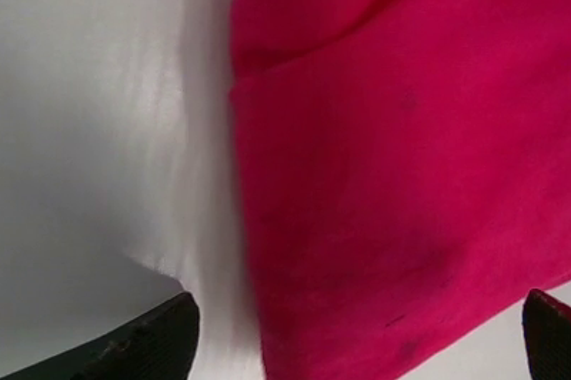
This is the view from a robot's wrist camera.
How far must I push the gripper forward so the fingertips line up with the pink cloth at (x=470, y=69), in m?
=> 0.057 metres
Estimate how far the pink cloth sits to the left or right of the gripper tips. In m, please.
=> 0.033 metres to the right
